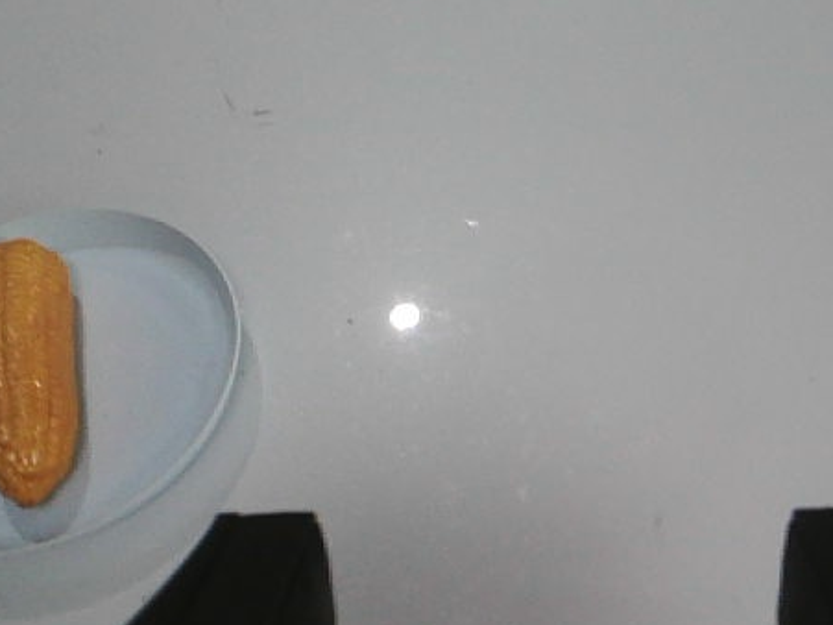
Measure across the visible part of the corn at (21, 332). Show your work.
True size ~ 12.6 cm
Edges: (11, 240), (40, 501)
Size in pixels = sqrt((40 - 11)**2 + (501 - 240)**2) = 263 px
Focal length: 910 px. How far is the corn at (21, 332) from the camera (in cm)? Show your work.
Distance from the camera = focal length * true size / size in pixels = 910 * 12.6 / 263 = 43.6 cm
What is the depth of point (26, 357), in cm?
40.7
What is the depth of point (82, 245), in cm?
48.2
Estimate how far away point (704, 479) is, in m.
0.412
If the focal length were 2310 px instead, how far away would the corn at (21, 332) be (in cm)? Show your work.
Distance from the camera = focal length * true size / size in pixels = 2310 * 12.6 / 263 = 110.7 cm
